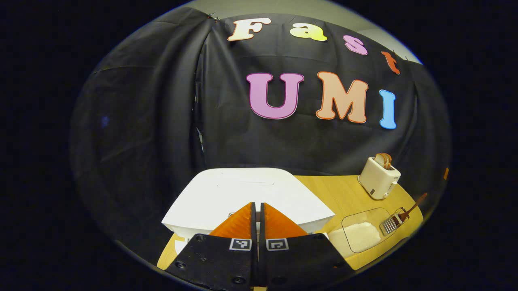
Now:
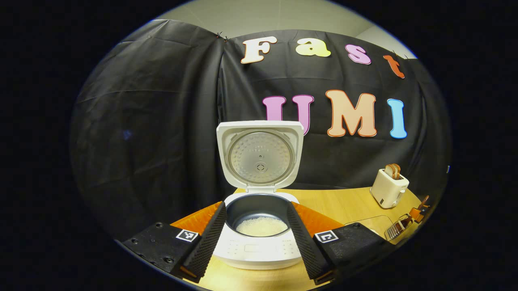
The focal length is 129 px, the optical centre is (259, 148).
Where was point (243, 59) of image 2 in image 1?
[230, 37]
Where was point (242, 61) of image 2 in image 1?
[229, 38]
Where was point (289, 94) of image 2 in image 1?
[277, 72]
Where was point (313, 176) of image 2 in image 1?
[299, 160]
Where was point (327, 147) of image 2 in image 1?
[315, 130]
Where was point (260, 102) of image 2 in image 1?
[244, 79]
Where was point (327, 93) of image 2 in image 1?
[319, 74]
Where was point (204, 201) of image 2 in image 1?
[180, 188]
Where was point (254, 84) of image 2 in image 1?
[239, 61]
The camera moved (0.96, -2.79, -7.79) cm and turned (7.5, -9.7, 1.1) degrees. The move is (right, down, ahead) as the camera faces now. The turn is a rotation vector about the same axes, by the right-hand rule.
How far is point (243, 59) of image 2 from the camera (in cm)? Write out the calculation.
In image 1: (230, 37)
Lens distortion: too large to triangulate
Depth ≈ 72.1 cm
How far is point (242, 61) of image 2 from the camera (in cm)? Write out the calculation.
In image 1: (229, 38)
Lens distortion: too large to triangulate
Depth ≈ 72.6 cm
